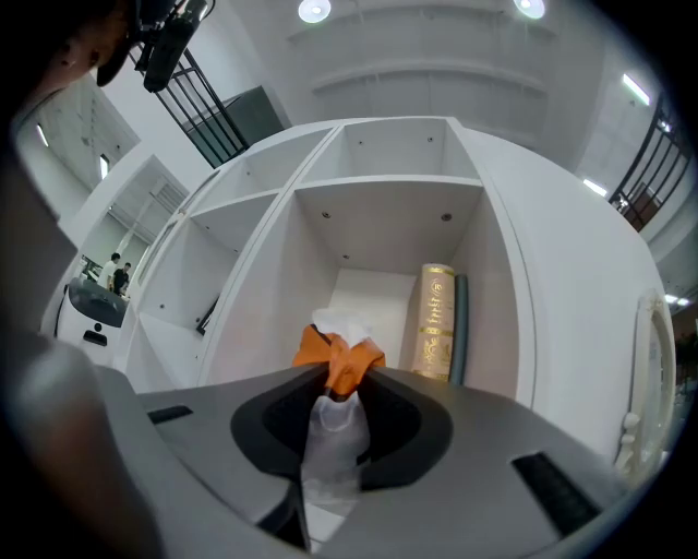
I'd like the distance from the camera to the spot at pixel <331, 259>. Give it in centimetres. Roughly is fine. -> 36 centimetres
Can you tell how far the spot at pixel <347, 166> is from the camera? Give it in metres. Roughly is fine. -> 0.38 metres
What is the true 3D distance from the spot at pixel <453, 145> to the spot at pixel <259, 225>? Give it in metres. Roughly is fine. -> 0.38 metres
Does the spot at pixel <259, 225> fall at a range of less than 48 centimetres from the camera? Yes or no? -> Yes
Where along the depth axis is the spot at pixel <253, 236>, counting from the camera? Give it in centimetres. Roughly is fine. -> 20 centimetres
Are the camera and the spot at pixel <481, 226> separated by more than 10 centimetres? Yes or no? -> Yes
